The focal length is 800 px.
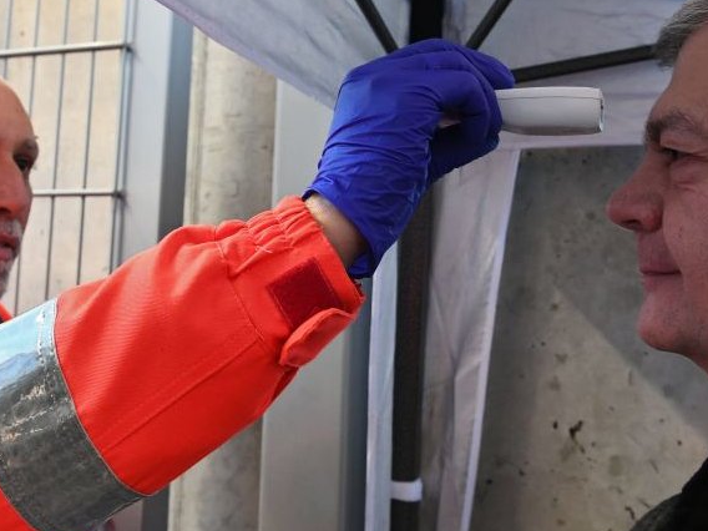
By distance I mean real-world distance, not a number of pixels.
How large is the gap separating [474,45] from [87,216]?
4.42ft

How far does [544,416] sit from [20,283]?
1.65 m

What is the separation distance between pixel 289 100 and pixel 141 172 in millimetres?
489

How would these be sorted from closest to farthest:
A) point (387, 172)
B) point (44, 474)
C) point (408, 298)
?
1. point (44, 474)
2. point (387, 172)
3. point (408, 298)

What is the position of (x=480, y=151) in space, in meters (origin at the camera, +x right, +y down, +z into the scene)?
(0.18, -0.16, 1.15)

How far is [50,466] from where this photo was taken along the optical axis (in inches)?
29.9

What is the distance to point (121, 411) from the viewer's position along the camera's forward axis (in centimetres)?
76

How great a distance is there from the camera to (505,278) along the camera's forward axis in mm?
2236

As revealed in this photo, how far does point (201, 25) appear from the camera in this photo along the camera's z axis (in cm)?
114

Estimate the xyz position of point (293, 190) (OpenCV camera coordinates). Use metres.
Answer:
(-0.17, -0.21, 2.20)

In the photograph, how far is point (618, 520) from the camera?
2.09 m

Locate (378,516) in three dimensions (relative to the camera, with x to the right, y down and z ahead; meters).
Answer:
(0.05, 0.56, 1.80)

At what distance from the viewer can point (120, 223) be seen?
2.33 m

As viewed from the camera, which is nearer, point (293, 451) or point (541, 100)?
point (541, 100)

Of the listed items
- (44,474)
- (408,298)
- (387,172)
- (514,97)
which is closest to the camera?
(44,474)

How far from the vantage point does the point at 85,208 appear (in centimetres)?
245

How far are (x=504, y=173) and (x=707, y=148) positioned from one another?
105cm

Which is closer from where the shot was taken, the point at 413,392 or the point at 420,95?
the point at 420,95

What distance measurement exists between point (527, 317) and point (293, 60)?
3.83 ft

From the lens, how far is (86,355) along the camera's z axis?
77cm

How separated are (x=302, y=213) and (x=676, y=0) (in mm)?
1203

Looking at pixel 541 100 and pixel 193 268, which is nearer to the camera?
pixel 193 268

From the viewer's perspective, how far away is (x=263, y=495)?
7.34 ft
